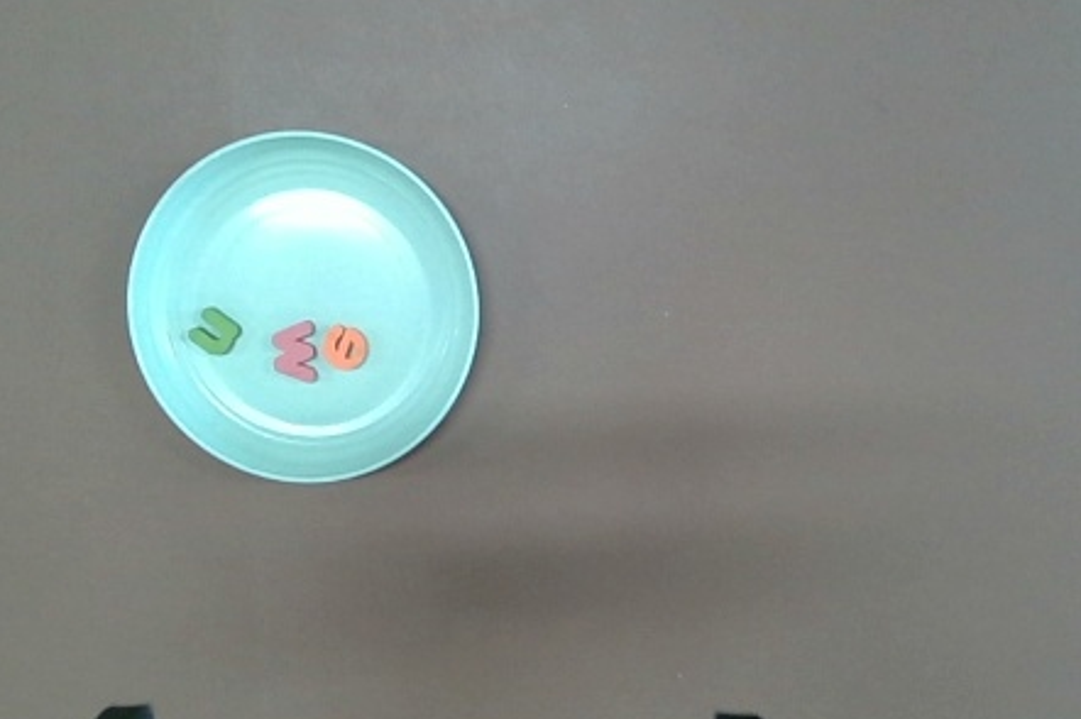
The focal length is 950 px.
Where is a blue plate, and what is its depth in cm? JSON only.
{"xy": [299, 272], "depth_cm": 55.1}
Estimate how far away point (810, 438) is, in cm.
56.7
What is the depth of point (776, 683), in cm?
59.0
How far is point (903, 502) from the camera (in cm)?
57.2
